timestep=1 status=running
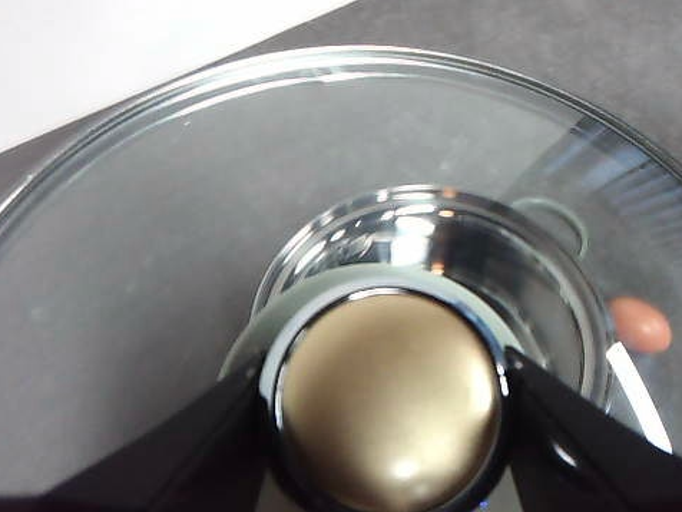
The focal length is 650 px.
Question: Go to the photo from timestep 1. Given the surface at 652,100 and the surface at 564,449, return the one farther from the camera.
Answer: surface at 652,100

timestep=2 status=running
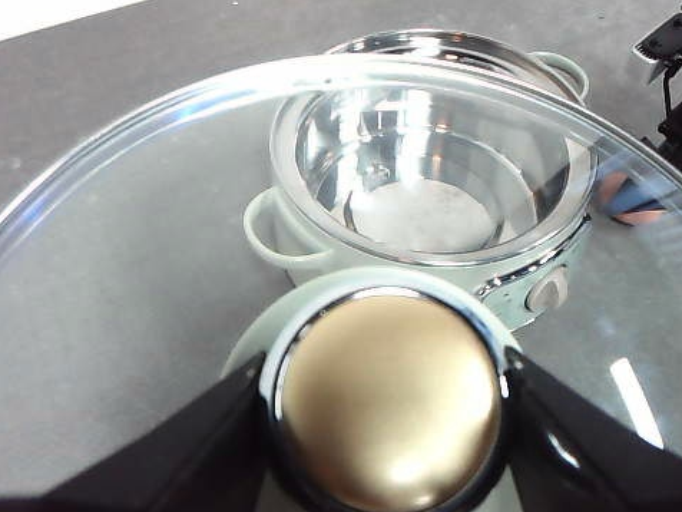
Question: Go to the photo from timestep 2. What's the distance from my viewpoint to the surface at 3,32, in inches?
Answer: 29.3

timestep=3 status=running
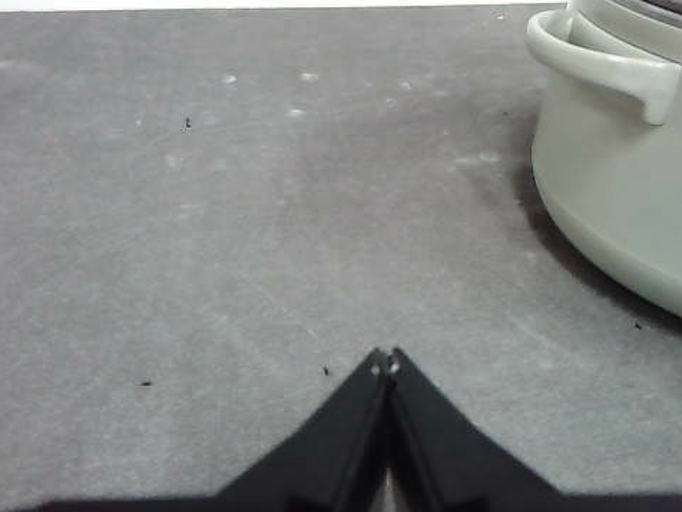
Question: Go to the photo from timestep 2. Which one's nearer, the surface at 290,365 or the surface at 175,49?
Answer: surface at 290,365

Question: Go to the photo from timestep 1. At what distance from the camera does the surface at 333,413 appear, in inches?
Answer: 4.1

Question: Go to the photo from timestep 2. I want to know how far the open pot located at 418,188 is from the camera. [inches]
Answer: 18.8

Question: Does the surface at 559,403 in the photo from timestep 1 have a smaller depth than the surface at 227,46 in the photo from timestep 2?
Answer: Yes.

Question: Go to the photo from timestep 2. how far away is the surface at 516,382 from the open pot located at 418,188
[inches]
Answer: 14.8

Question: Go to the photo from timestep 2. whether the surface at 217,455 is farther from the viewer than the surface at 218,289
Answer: No.

